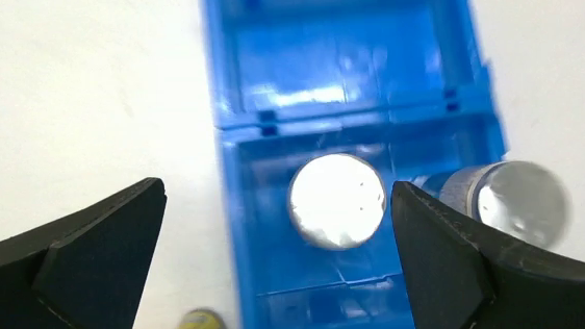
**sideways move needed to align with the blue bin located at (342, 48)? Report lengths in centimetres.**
5.8cm to the right

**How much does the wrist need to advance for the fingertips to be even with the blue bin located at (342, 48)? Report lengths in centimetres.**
approx. 25.7cm

